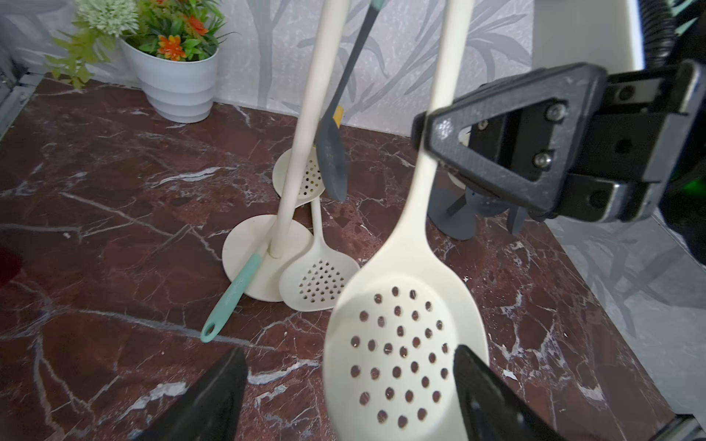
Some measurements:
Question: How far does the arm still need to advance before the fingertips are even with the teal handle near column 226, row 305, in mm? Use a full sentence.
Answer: Depth-wise, along the approach, the teal handle near column 226, row 305 lies in front of the fingers by 153 millimetres.

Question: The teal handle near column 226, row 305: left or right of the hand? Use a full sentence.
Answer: In this image, the teal handle near column 226, row 305 sits on the gripper's left.

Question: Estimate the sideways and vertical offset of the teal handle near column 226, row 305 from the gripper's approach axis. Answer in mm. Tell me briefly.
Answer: Move 145 millimetres left and 126 millimetres down.

